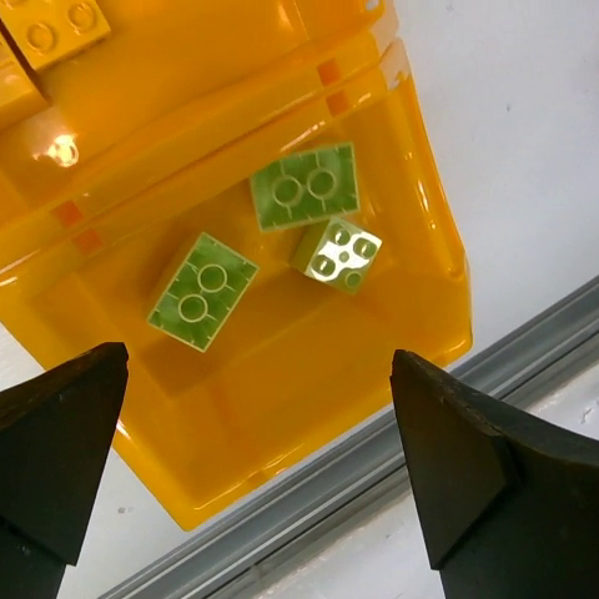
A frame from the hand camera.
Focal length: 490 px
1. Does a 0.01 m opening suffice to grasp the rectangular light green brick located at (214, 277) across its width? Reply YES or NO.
NO
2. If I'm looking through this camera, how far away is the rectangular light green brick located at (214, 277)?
Its depth is about 0.219 m.
